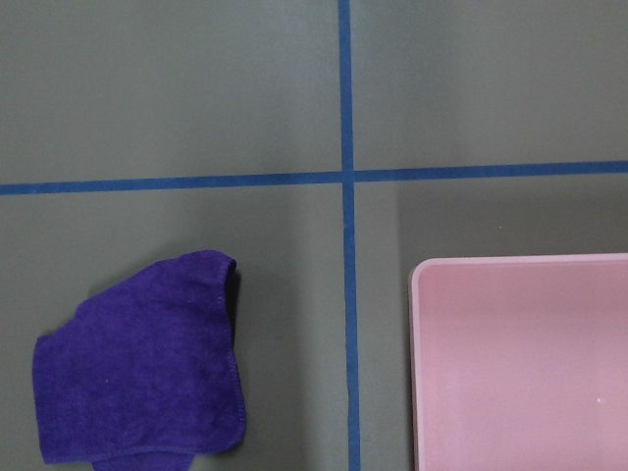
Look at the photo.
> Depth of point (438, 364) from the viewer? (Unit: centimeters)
around 38.1 cm
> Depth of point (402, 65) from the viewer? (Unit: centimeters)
around 39.3 cm
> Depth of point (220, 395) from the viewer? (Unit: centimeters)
around 39.8 cm
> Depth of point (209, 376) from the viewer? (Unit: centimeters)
around 39.6 cm
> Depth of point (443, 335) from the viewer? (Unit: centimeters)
around 38.1 cm
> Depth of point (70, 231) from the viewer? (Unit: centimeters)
around 41.9 cm
